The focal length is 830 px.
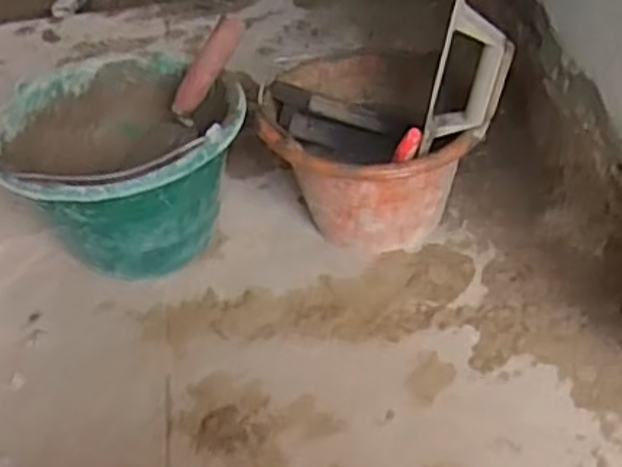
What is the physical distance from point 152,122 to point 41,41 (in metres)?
0.477

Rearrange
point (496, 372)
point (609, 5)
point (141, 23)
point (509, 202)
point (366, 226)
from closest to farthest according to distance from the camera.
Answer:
point (609, 5) → point (496, 372) → point (366, 226) → point (509, 202) → point (141, 23)

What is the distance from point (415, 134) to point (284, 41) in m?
0.586

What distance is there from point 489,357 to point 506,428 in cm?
9.0

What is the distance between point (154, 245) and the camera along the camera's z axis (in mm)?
913

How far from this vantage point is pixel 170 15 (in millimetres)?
1461

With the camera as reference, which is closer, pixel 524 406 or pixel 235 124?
pixel 524 406

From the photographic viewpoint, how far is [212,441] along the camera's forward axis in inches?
31.41

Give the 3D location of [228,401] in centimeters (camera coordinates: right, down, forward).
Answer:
(-8.2, 16.6, 82.9)

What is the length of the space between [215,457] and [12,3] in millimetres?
1192

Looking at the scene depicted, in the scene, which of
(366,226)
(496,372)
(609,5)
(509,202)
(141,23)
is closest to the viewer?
(609,5)

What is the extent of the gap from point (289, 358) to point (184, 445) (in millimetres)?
136

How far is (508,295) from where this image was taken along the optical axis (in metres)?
0.892

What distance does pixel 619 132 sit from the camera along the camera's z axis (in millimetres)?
757

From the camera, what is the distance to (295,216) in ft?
3.389

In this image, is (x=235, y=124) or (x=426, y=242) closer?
(x=235, y=124)

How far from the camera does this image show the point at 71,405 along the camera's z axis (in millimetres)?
850

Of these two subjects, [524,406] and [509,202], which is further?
[509,202]

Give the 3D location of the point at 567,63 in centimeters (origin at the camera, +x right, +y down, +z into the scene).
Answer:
(26.7, -17.8, 85.8)

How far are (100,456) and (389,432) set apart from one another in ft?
0.898

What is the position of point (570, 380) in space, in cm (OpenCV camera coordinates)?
(25.4, 14.4, 80.6)

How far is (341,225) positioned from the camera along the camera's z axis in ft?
3.062

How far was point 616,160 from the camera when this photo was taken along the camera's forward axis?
2.584ft
